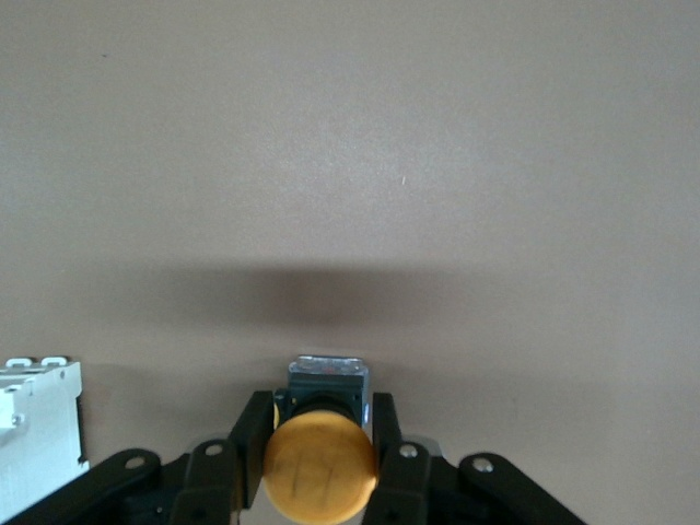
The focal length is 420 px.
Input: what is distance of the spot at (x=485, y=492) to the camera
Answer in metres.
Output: 0.099 m.
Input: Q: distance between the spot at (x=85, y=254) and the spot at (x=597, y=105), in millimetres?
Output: About 261 mm, straight-line.
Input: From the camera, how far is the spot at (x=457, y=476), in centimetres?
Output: 11.0 cm.
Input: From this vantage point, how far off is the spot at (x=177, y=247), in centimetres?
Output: The depth is 20.7 cm.
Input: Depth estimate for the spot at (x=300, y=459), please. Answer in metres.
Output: That's 0.135 m.
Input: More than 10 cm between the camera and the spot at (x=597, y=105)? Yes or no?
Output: yes
